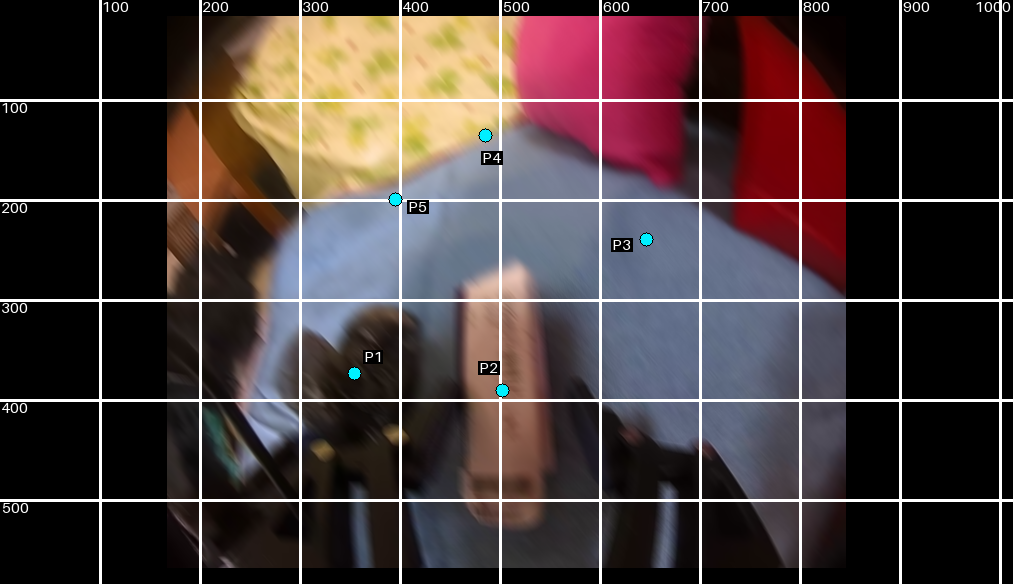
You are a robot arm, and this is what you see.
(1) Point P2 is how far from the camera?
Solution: 10.7 centimetres or so.
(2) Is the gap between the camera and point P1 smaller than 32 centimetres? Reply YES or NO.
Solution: YES
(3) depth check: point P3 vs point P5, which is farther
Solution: Probably point P5.
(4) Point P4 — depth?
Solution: 49.0 centimetres, roughly.
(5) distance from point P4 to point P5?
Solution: Approximately 26.2 centimetres.
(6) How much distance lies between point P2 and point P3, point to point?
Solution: Best guess: 13.7 centimetres.
